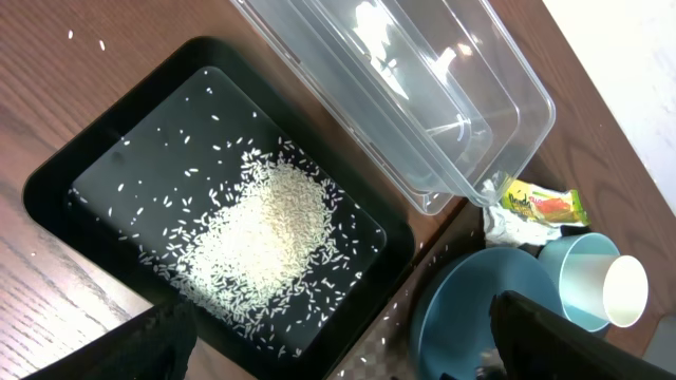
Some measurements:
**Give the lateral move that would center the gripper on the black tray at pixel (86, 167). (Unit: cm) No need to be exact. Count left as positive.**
20

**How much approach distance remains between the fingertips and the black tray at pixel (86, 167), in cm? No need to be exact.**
18

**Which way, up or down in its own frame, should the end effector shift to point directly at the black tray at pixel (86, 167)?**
down

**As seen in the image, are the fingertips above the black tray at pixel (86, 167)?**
no

